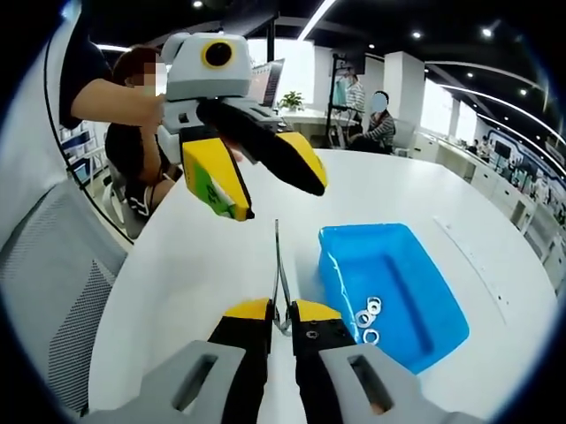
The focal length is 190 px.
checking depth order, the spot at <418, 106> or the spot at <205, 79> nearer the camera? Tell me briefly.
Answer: The spot at <205, 79> is closer to the camera.
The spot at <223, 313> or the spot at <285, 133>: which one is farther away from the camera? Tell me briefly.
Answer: The spot at <223, 313> is deeper.
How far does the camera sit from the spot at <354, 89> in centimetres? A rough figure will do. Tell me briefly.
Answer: Somewhere near 149 centimetres.
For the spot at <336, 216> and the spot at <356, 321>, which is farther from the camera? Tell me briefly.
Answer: The spot at <336, 216> lies farther out.
